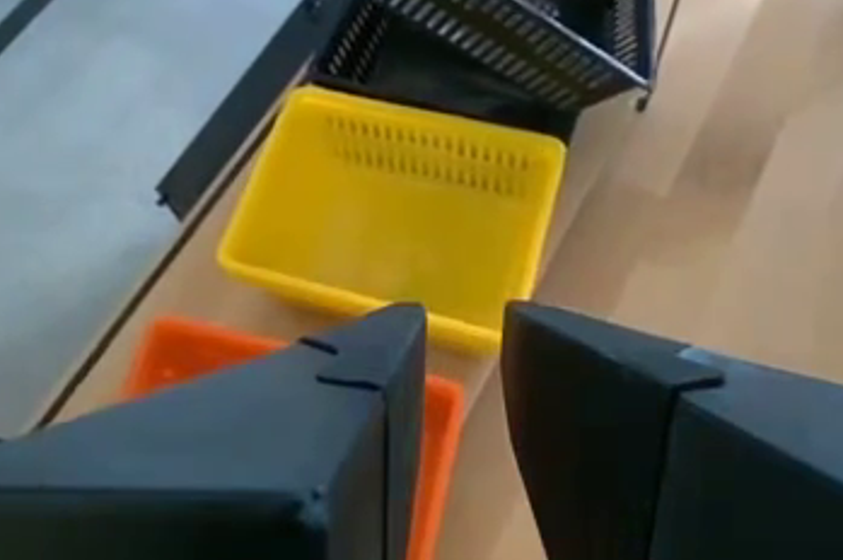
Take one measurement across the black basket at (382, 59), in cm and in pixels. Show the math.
Physical size ≈ 15.8 cm
Opposite edges: (332, 36), (575, 117)
Size in the image = √((575 − 332)² + (117 − 36)²) = 256 px
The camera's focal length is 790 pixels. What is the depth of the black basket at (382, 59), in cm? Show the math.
Depth = focal length × physical size / size in the image = 790 × 15.8 / 256 = 48.8 cm
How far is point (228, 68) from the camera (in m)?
1.668
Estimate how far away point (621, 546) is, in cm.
6.7
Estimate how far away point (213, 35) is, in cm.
172.7
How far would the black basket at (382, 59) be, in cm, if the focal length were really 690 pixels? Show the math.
Depth = focal length × physical size / size in the image = 690 × 15.8 / 256 = 42.6 cm
